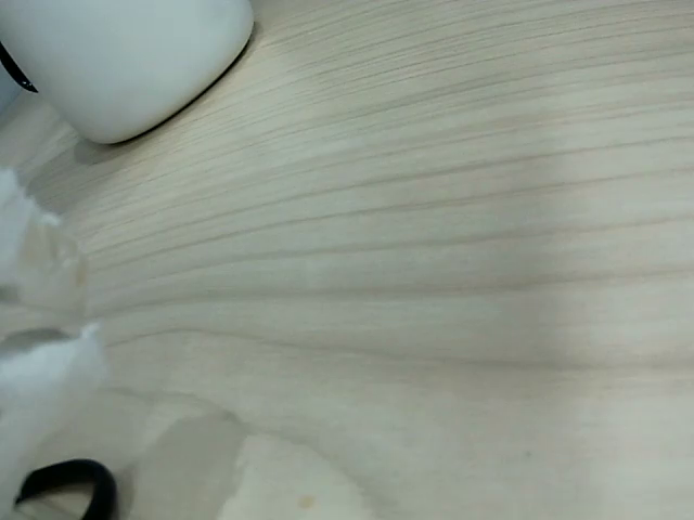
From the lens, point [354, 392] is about 3.4 inches away.
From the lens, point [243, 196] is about 5.2 inches away.
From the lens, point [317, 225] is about 4.5 inches away.
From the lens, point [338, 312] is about 3.8 inches away.
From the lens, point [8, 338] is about 5.9 inches away.
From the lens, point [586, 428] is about 2.6 inches away.
